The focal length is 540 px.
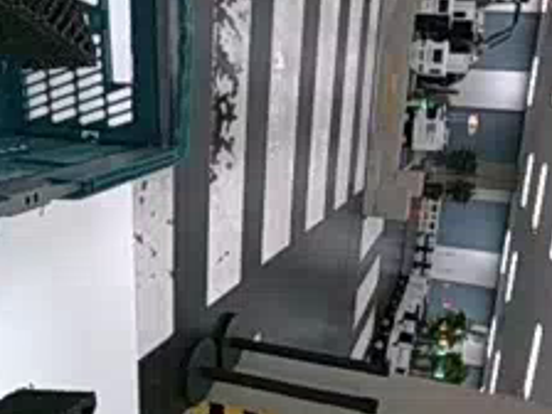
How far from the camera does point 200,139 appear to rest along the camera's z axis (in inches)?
93.85

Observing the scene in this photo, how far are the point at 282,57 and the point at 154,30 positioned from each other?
294.7cm

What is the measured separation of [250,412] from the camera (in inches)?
98.94

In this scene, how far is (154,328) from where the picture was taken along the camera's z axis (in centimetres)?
217.1

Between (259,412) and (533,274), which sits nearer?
(259,412)

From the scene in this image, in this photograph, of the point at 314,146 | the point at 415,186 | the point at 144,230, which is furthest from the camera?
the point at 415,186

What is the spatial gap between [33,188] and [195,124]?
2.08 meters

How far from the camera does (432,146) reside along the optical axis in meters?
9.08

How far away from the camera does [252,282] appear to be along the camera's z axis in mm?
3203

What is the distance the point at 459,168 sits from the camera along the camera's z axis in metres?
13.56

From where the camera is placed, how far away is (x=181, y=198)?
226.9cm

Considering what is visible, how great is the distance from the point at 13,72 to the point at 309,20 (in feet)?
11.16

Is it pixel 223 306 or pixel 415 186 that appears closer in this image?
pixel 223 306

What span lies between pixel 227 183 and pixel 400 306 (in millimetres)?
8592

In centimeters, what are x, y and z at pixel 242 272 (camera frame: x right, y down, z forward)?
(-18.5, 37.3, 303.7)

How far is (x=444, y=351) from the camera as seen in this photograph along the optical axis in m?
10.50

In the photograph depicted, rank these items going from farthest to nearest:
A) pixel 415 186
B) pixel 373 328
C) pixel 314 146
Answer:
pixel 373 328 → pixel 415 186 → pixel 314 146

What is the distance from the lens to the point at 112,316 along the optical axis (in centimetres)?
60.9

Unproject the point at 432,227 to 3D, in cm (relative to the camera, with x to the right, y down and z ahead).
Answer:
(411.8, 55.6, 1387.6)

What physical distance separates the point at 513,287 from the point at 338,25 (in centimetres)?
868.3

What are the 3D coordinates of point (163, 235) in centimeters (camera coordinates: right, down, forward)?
(-44.9, 11.6, 217.4)

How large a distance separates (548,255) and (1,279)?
9.00m

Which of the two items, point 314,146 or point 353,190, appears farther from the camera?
point 353,190
